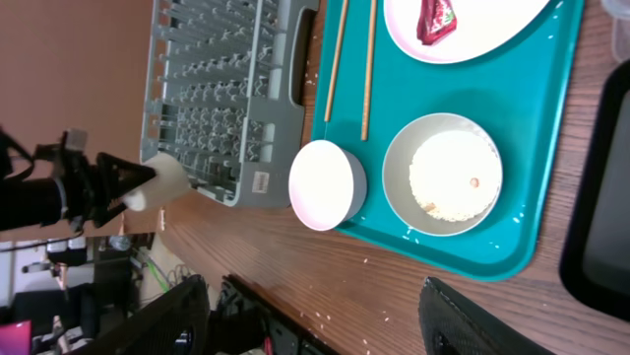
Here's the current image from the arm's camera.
1. If the goal is to get the plate at x=493, y=20 farther from the photo's vertical midline, should I tap its left or right side?
Left.
2. If air were blown at the plate at x=493, y=20 from the outside inward toward the photo's middle, which way would the plate at x=493, y=20 be pushed, left or right?
Left.
